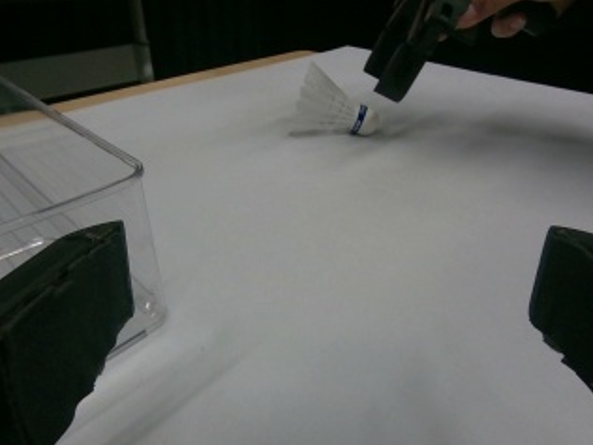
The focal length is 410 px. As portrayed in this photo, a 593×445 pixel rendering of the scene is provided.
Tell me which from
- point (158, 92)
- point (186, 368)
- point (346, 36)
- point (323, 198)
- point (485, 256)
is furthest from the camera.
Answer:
point (346, 36)

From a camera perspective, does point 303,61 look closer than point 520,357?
No

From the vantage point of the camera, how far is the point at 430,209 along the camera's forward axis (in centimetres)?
28.2

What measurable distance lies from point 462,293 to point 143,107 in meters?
0.36

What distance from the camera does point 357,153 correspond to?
350 millimetres

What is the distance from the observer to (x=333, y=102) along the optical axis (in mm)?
361

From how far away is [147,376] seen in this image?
16.7 cm

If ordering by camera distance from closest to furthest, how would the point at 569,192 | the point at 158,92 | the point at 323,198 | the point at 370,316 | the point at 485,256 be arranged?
1. the point at 370,316
2. the point at 485,256
3. the point at 323,198
4. the point at 569,192
5. the point at 158,92

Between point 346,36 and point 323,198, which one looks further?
point 346,36

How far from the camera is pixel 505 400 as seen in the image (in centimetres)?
16.6

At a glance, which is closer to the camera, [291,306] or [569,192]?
[291,306]

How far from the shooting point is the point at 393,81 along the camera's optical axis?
0.32 m

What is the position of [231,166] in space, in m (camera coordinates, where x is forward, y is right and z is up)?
(0.322, -0.051, 0.044)

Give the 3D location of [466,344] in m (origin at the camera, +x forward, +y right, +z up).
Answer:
(0.189, 0.079, -0.057)

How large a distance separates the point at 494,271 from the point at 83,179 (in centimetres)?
22.5

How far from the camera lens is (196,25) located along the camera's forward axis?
1540 millimetres

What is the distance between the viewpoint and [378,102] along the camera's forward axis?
459mm

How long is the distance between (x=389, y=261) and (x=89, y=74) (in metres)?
1.88

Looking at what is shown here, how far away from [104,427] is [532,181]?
1.081ft

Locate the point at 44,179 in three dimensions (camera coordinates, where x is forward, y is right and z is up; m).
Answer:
(0.251, -0.157, 0.027)

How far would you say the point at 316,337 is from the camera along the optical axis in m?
0.19

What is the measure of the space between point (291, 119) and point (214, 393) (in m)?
0.30

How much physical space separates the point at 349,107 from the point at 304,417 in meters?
0.28
